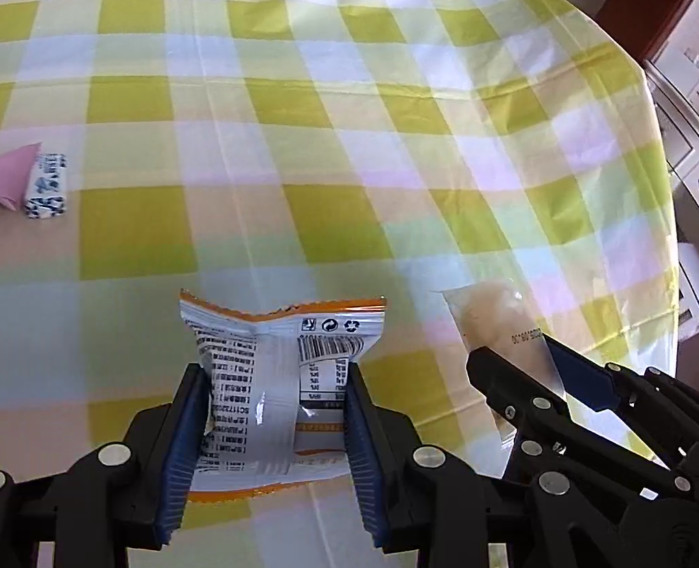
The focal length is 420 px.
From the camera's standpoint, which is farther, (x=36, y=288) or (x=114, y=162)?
(x=114, y=162)

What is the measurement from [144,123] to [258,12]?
0.604ft

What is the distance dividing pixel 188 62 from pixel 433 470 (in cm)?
30.9

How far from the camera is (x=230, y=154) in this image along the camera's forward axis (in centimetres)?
23.7

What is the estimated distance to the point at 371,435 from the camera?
0.09 meters

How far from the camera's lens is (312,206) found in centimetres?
24.1

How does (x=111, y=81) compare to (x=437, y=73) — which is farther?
(x=437, y=73)

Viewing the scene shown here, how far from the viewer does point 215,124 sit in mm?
246

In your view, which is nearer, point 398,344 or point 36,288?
point 36,288

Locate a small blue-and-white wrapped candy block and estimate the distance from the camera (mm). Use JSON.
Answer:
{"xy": [46, 186], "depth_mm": 159}

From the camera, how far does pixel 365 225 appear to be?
252 mm

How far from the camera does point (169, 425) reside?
0.263 feet

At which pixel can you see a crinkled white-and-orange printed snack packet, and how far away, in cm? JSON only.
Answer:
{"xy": [272, 386], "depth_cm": 9.9}

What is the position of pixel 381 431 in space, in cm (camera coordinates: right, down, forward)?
(0.8, 3.1, 8.7)

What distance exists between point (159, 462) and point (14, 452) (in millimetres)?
104

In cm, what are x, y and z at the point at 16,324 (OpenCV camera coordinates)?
(-13.8, 1.9, 13.7)

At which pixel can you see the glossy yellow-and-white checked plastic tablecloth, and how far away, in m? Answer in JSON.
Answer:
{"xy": [272, 42], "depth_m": 0.316}

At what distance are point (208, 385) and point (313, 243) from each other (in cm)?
13.6

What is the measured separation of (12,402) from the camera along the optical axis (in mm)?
123

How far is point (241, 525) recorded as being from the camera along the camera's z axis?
0.466ft
